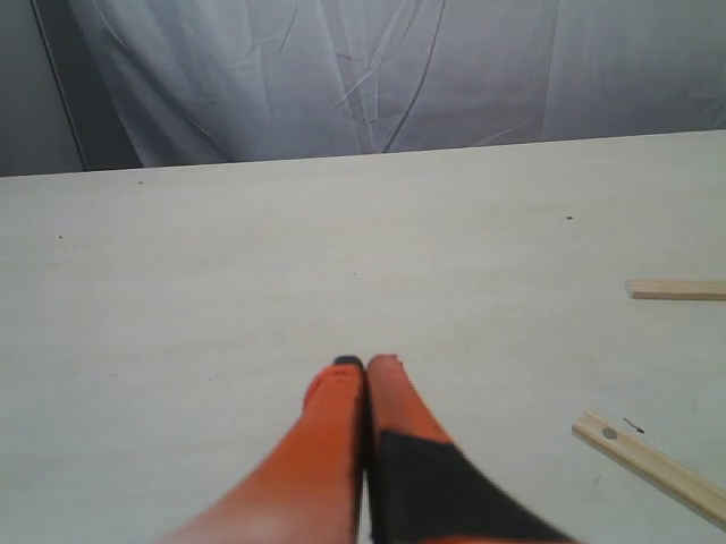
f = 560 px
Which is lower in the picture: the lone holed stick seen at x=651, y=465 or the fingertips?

The lone holed stick seen at x=651, y=465 is lower in the picture.

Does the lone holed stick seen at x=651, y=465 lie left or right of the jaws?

Hmm, right.

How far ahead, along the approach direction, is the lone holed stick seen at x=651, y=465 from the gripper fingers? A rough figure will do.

0.15 m ahead.

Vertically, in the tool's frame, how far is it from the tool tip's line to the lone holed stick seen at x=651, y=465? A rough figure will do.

Offset is 0.15 m down.

